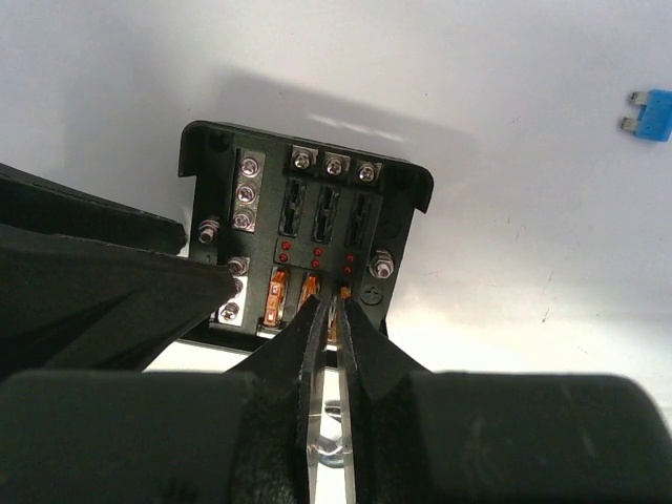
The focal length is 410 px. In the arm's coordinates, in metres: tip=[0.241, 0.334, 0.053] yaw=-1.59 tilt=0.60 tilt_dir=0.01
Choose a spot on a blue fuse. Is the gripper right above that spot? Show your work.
Blue fuse: at (652, 125)
Going straight down, the gripper lands at: (325, 293)
Gap right in the picture: about 0.130 m
Gap up in the picture: about 0.063 m
Picture right, in the arm's axes = (cos(yaw), sin(yaw)) = (cos(-1.59), sin(-1.59)) = (-0.019, -1.000)
Picture up, in the arm's axes = (-sin(yaw), cos(yaw)) = (1.000, -0.019)
Move = gap right * picture right + gap up * picture up = 0.130 * (-0.019, -1.000) + 0.063 * (1.000, -0.019) = (0.061, -0.131) m
Goal = tip + move = (0.241, 0.334) + (0.061, -0.131) = (0.302, 0.203) m
Distance to move = sqrt(0.061^2 + (-0.131)^2) = 0.145 m
Lined up (within 0.02 m)? 0.145 >= 0.02, so no
